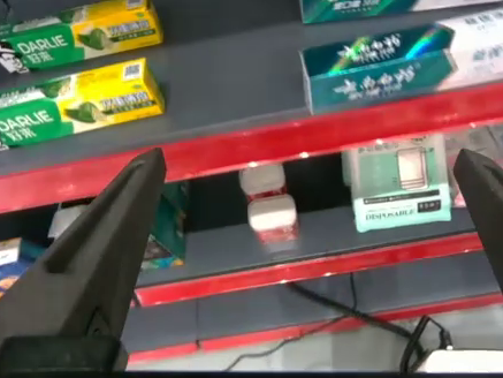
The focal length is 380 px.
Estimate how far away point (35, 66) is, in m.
0.424
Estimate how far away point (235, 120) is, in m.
0.350
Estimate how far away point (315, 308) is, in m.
0.958
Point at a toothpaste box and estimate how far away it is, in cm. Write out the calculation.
Location: (482, 47)
Endpoints: (426, 25), (440, 90)
Size in the image = √((440 − 426)² + (90 − 25)²) = 66 px
Actual size ≈ 5.6 cm
Distance from the camera = focal length × actual size ÷ size in the image = 380 × 5.6 ÷ 66 = 32.2 cm
